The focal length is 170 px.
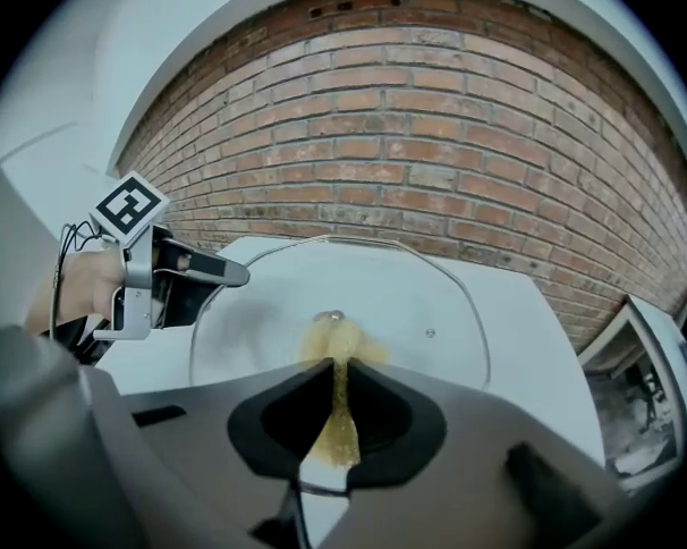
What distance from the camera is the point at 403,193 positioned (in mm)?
402

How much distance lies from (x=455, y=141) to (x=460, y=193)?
0.412 feet

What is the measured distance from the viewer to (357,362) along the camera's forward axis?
0.100m

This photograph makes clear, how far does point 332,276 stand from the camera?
325mm

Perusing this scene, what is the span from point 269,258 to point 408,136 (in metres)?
0.438

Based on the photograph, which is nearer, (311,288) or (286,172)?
(311,288)

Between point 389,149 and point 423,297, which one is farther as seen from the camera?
point 389,149

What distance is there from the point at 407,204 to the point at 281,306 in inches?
15.19

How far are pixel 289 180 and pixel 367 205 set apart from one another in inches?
9.85

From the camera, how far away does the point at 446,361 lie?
0.183 meters

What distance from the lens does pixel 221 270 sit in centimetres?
16.7

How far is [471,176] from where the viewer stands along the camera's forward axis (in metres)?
0.324

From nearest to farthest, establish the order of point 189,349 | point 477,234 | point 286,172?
point 189,349, point 477,234, point 286,172

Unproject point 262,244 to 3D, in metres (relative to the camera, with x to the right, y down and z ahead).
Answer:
(-0.223, -0.083, 0.441)

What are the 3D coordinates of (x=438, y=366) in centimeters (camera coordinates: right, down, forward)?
(11.5, 11.2, 17.8)

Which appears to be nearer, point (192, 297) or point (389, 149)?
point (192, 297)

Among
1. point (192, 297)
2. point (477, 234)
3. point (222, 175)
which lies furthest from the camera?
point (222, 175)

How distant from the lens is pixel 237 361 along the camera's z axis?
0.191 metres

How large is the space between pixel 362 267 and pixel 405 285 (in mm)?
92

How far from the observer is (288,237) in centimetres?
59.4

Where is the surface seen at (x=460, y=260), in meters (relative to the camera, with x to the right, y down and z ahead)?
(0.347, -0.042, 0.450)

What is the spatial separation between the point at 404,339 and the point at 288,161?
20.87 inches

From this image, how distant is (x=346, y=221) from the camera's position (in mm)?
494
